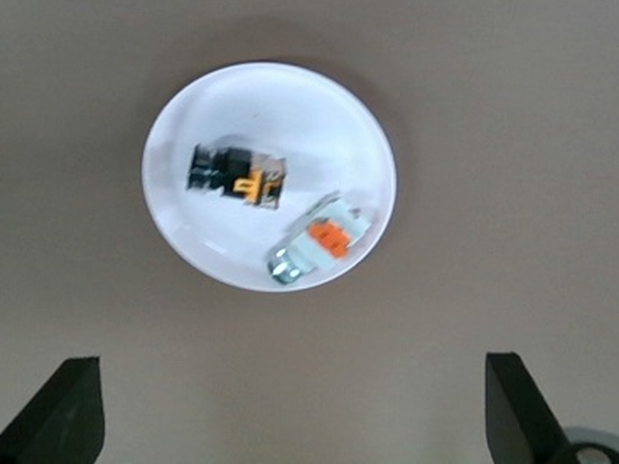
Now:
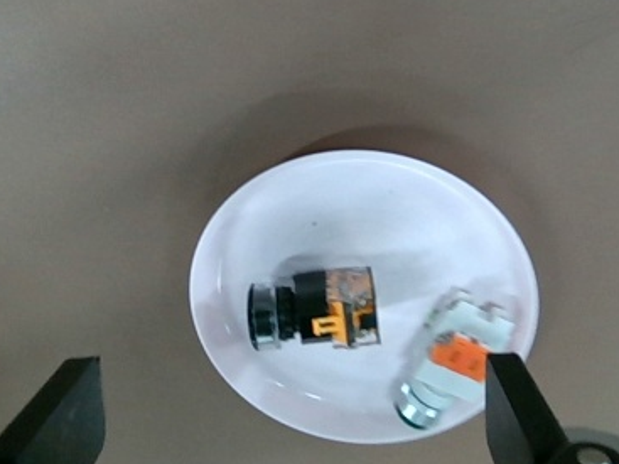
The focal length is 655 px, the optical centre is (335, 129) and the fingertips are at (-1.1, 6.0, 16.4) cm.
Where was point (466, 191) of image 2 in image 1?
[369, 125]
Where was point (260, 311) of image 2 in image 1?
[199, 164]
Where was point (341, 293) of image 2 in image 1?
[261, 167]
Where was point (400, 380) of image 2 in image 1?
[278, 247]
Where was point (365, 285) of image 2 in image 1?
[279, 167]
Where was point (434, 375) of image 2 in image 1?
[306, 244]
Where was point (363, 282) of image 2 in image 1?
[278, 165]
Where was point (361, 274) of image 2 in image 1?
[277, 161]
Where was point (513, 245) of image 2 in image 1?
[388, 172]
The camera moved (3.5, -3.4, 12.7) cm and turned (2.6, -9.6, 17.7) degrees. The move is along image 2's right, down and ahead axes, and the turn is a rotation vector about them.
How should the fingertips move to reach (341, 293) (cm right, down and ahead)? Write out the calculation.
In image 1: (261, 167)
Lens distortion: small
With the camera's turn undone = (261, 167) rotated by (-2.6, 9.6, -17.7) degrees = (389, 200)
Parallax in y = 200 - 293 = -93 px
Pixels from centre = 200 - 129 = 71 px
Depth = (focal length * move down - pixels from centre * move ahead) / parallax = (655 * (-3.4) - 71 * 12.7) / (-93) = (-2227 - 901.7) / (-93) = -3128.7 / (-93) = 33.6 cm
Right of the camera = (x - centre x) * depth / focal length = (341 - 335) * 33.6 / 655 = 0.3 cm
Down from the camera = (y - centre y) * depth / focal length = (293 - 129) * 33.6 / 655 = 8.4 cm
Offset = (right, down, depth) - fingertips = (0.3, 8.4, 33.6) - (-1.1, 6.0, 16.4) = (1.4, 2.4, 17.2) cm
Between the fingers? no
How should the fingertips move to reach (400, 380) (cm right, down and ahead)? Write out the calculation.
In image 1: (278, 247)
Lens distortion: small
With the camera's turn undone = (278, 247) rotated by (-2.6, 9.6, -17.7) degrees = (430, 273)
Parallax in y = 273 - 380 = -107 px
Pixels from centre = 273 - 129 = 144 px
Depth = (focal length * move down - pixels from centre * move ahead) / parallax = (655 * (-3.4) - 144 * 12.7) / (-107) = (-2227 - 1828.8) / (-107) = -4055.8 / (-107) = 37.9 cm
Right of the camera = (x - centre x) * depth / focal length = (400 - 335) * 37.9 / 655 = 3.8 cm
Down from the camera = (y - centre y) * depth / focal length = (380 - 129) * 37.9 / 655 = 14.5 cm
Offset = (right, down, depth) - fingertips = (3.8, 14.5, 37.9) - (-1.1, 6.0, 16.4) = (4.9, 8.5, 21.5) cm
Between the fingers? no
